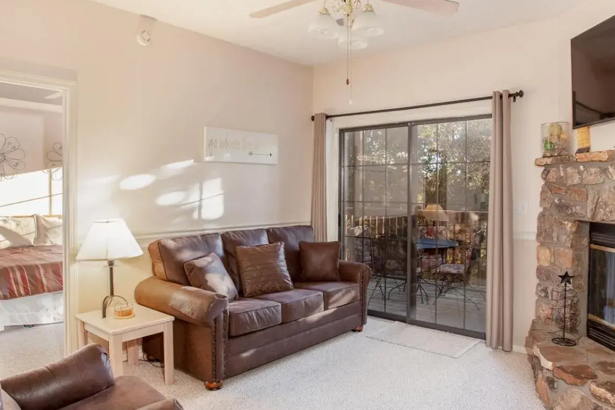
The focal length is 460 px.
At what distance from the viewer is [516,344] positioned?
12.9 ft

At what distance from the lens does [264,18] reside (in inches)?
148

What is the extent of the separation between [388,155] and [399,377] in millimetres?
2317

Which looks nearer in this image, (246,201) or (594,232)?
(594,232)

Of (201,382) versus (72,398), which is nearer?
(72,398)

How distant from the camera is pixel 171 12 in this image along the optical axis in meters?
3.68

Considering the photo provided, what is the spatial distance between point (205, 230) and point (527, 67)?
3.19 metres

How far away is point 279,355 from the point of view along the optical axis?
142 inches

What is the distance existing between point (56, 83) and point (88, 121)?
1.09 feet

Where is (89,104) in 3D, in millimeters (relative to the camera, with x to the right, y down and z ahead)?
(-1634, -757, 3546)

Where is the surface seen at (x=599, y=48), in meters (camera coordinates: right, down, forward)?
(1.93, -1.04, 2.94)

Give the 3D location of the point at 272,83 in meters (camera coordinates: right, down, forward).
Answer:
(-0.37, -1.29, 4.91)

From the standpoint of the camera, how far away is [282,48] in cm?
461

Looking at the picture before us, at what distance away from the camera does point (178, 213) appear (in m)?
4.17

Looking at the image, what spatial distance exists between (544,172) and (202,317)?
2.78 meters

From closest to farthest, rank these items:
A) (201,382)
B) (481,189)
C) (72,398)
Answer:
(72,398) < (201,382) < (481,189)

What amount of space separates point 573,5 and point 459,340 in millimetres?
2924

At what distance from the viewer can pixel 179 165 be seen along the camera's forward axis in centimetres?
416

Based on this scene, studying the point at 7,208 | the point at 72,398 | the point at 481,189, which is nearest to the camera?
the point at 72,398

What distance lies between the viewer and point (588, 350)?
3.02 m

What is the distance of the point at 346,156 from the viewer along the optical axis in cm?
523

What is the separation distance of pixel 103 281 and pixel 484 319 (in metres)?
3.31
